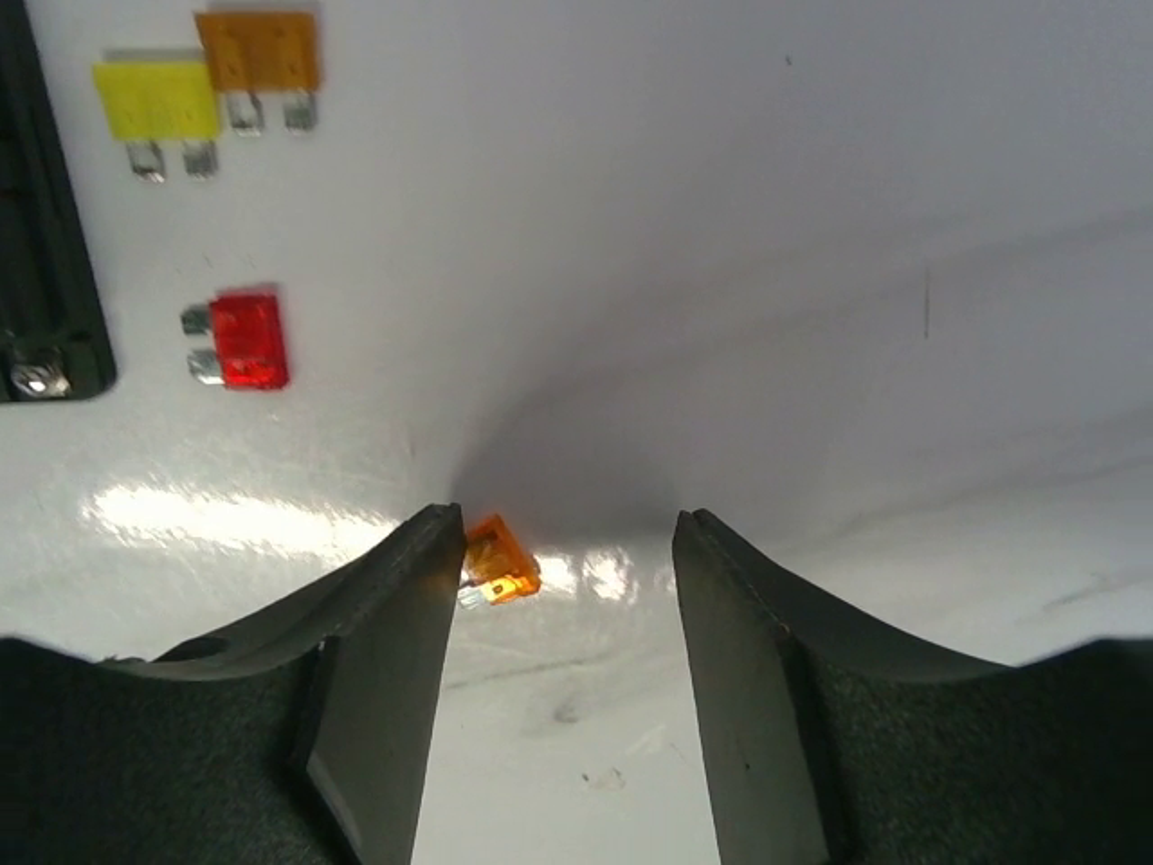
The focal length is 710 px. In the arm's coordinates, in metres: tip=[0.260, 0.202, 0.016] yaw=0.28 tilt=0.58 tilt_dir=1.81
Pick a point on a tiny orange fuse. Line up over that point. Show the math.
Tiny orange fuse: at (501, 575)
Going straight down, the gripper lands at: (555, 513)
Error right in the picture ≈ -0.011 m
Error up in the picture ≈ -0.014 m
Picture right, in the arm's axes = (cos(yaw), sin(yaw)) = (cos(0.28), sin(0.28)) = (0.961, 0.276)
Picture up, in the arm's axes = (-sin(yaw), cos(yaw)) = (-0.276, 0.961)
Move = error right × picture right + error up × picture up = -0.011 × (0.961, 0.276) + (-0.014) × (-0.276, 0.961) = (-0.007, -0.016) m
Goal = tip + move = (0.260, 0.202) + (-0.007, -0.016) = (0.253, 0.186) m
Distance to move = √((-0.007)² + (-0.016)²) = 0.017 m
Lined up before moving (within 0.02 m)? 0.017 < 0.02, so yes
